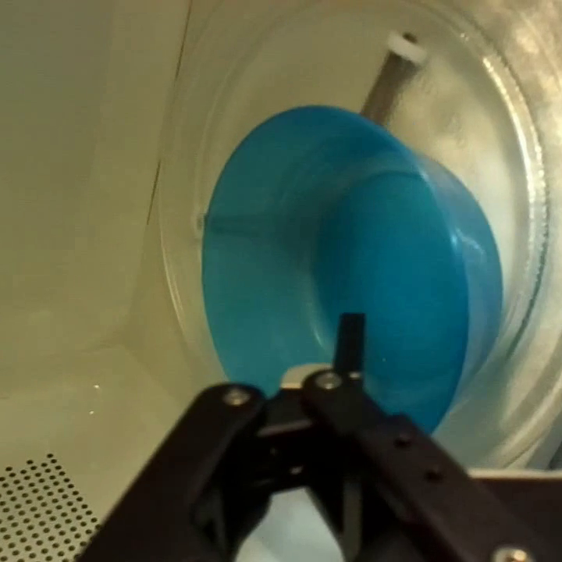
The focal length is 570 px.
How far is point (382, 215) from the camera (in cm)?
23.0
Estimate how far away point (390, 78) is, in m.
0.230
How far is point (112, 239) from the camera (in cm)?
34.9
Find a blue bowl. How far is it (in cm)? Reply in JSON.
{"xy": [346, 231], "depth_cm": 24.2}
